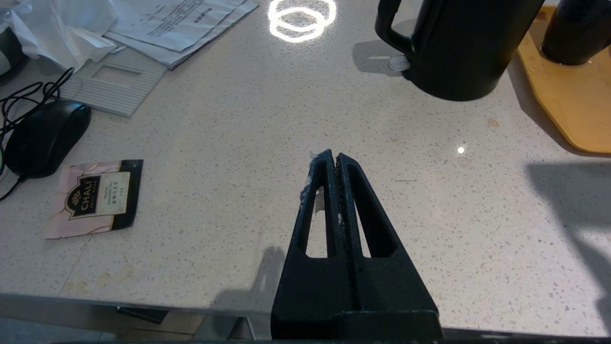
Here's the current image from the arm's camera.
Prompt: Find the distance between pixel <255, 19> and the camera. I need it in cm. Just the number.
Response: 52.5

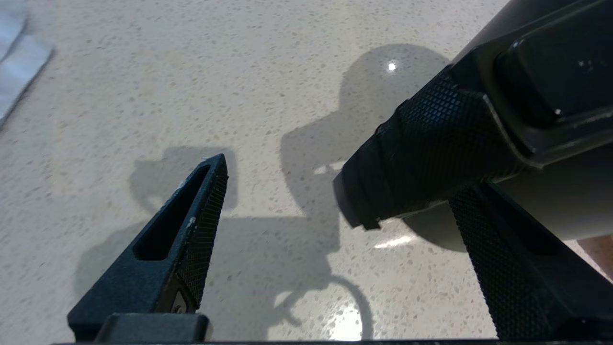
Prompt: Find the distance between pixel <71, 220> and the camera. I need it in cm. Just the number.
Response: 21.6

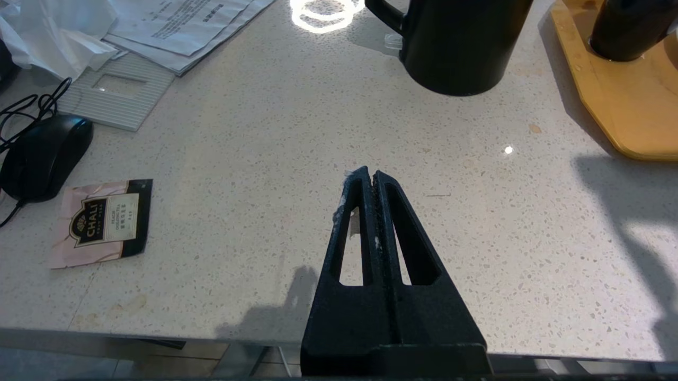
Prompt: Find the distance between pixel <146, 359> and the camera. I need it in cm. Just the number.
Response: 105.3

